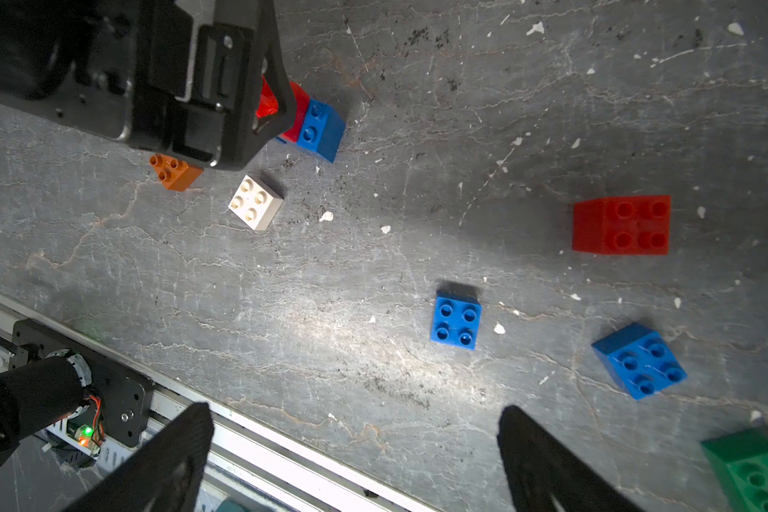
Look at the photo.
- Shift the hand to face the white square lego brick at 256,203: how much over and up or down?
a) left 3 inches; up 0 inches
b) right 3 inches; up 0 inches
- a
- Is the blue brick at 637,358 leftwards compared to the claw?
a) Yes
b) No
- b
- What's the remaining forward stroke to the white square lego brick at 256,203?
a) 22 inches
b) 12 inches
c) 7 inches
- c
